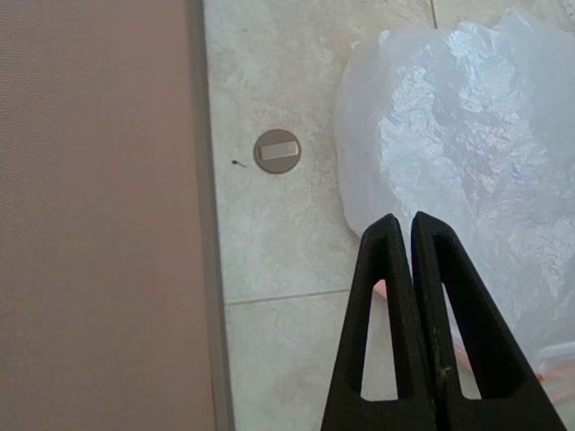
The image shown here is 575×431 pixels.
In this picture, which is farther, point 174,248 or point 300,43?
point 300,43

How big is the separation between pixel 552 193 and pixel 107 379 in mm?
424

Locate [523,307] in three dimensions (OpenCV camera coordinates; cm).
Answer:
(22.4, 8.8, 50.5)

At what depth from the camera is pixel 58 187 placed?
1.217 ft

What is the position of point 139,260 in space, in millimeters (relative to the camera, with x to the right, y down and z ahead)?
(-116, 37, 458)

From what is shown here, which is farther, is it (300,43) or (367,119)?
(300,43)

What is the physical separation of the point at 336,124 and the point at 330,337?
0.244 m

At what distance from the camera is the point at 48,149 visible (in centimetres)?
37.0

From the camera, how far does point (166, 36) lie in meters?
0.609

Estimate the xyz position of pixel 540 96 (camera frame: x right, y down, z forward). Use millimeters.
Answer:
(252, -120, 540)

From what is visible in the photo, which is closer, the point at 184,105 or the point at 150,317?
the point at 150,317

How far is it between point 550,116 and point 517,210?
0.104 meters

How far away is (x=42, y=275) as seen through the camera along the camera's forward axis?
346 mm

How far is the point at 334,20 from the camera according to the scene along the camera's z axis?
2.506 feet

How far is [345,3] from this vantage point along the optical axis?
2.527ft

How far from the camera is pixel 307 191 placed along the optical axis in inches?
27.36

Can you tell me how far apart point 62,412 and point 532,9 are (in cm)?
73.5

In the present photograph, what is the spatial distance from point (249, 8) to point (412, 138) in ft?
1.198

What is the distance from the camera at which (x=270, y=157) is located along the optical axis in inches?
28.13

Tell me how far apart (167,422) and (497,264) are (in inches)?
12.86

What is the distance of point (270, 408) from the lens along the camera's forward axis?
0.623 m
